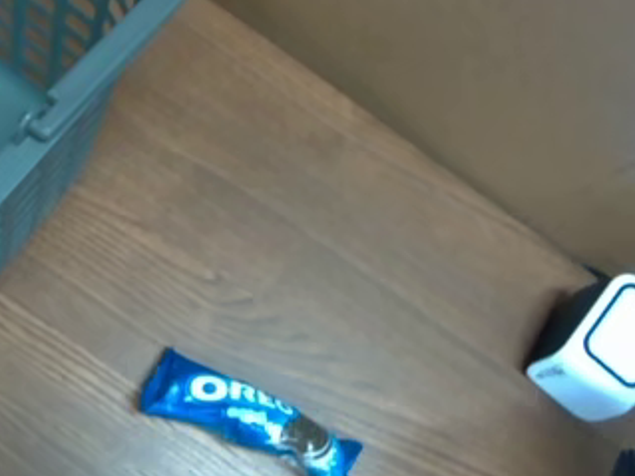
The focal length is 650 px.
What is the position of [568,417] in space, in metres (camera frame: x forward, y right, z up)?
(0.674, 0.252, -0.182)

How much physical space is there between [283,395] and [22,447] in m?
0.219

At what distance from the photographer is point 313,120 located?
2.225ft

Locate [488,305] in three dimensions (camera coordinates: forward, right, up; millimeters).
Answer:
(684, 174, -70)

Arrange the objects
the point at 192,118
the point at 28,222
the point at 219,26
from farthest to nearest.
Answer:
1. the point at 219,26
2. the point at 192,118
3. the point at 28,222

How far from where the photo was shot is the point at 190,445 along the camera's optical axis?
522 millimetres

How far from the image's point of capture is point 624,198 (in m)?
0.655

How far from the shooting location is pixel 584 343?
0.630 meters

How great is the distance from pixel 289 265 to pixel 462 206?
217mm

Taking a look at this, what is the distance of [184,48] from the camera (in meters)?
0.649

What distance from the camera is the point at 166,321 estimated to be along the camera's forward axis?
54.9 centimetres

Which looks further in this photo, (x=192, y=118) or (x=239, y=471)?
(x=192, y=118)

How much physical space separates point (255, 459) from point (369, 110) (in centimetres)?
37.9

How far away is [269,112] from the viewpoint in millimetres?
662

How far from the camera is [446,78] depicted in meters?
0.644

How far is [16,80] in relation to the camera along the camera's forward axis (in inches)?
21.51

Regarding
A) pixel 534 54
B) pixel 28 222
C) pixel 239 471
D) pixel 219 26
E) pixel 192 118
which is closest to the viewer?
pixel 28 222

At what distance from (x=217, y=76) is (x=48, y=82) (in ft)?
0.581

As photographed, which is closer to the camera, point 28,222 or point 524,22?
point 28,222

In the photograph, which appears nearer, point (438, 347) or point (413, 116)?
point (438, 347)

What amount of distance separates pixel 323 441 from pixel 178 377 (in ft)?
0.424

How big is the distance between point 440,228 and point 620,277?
175mm

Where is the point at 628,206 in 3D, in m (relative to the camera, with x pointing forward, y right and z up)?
(0.662, 0.301, 0.031)
